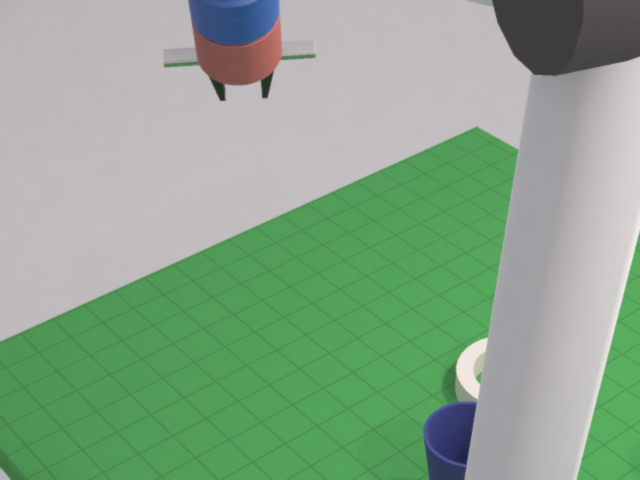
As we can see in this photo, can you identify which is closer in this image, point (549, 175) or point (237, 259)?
point (549, 175)

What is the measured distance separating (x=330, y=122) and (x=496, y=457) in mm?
2758

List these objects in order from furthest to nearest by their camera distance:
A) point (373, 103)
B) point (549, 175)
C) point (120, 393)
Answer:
point (373, 103) > point (120, 393) > point (549, 175)

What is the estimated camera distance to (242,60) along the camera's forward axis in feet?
3.274

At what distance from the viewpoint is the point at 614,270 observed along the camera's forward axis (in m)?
0.587

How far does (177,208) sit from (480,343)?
1.889 metres

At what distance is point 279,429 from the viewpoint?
1.214 meters

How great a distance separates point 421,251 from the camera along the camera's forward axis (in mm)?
1438

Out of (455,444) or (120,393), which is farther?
(120,393)

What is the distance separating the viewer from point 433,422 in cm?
109.7

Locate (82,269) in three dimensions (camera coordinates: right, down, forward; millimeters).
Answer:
(-517, 64, 2900)

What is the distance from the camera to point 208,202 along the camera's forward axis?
10.201 feet

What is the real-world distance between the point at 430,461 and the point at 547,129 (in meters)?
0.577

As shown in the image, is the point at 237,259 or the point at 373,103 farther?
the point at 373,103

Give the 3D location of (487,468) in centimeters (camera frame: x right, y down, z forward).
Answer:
(8.6, 11.8, 68.8)

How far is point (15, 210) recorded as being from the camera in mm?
3092

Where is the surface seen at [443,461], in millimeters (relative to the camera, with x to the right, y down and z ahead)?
(98, 175, 1055)

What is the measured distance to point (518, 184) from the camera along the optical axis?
57.8 cm

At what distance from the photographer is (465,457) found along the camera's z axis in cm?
113.2

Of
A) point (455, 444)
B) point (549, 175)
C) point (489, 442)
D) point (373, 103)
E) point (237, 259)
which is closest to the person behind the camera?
point (549, 175)

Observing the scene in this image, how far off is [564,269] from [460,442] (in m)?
0.567

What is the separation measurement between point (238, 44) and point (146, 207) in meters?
2.144

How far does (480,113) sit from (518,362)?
9.344 ft
